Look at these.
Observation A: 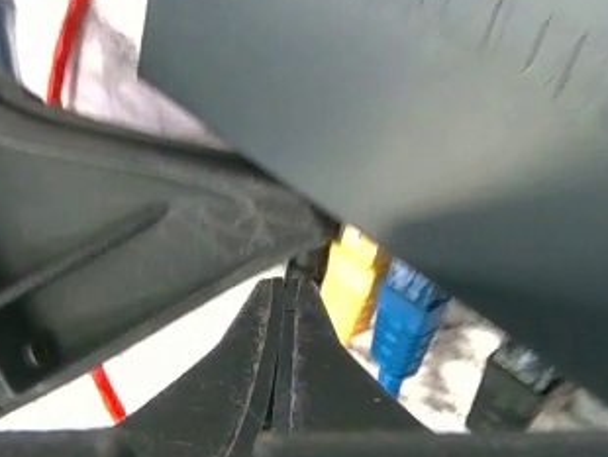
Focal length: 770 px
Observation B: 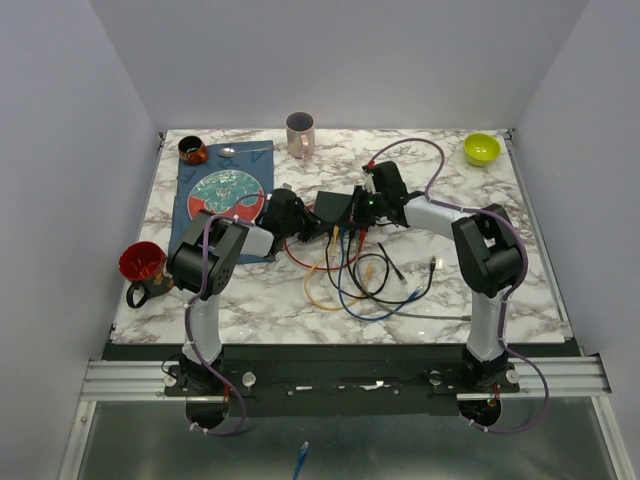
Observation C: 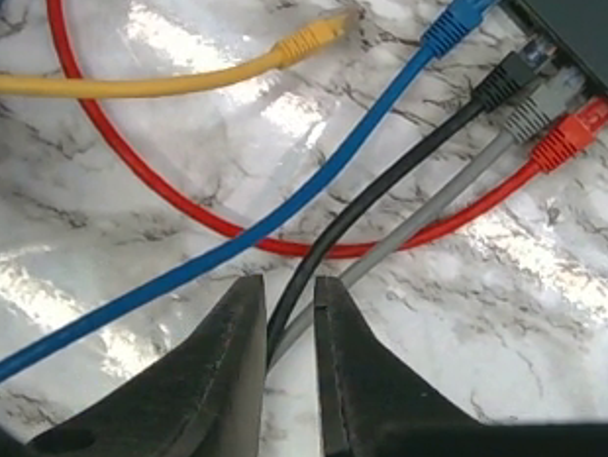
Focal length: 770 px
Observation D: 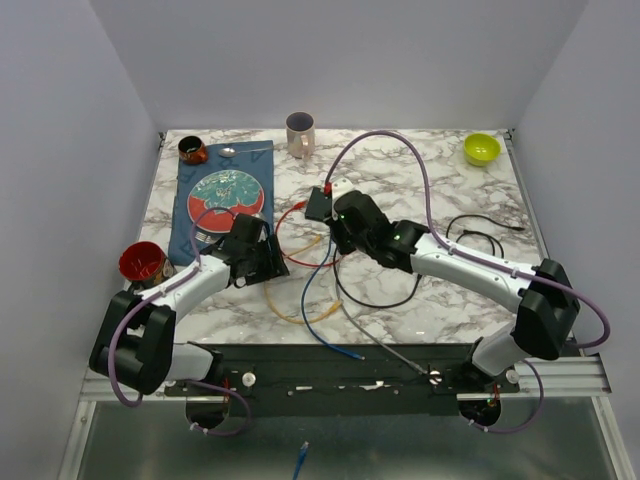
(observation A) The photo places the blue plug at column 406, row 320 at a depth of 16.6 cm.
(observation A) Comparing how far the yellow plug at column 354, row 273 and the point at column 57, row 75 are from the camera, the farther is the point at column 57, row 75.
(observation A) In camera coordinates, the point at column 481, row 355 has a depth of 17.7 cm.
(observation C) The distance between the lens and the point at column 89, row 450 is 7.3 cm.
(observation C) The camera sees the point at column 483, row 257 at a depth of 29.8 cm.
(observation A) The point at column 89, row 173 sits 17.5 cm from the camera.
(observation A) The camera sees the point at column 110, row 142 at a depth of 17.6 cm.
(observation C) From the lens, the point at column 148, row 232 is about 30.3 cm away.
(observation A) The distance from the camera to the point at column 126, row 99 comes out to 24.2 cm.
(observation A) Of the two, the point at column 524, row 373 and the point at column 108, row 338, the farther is the point at column 108, row 338.
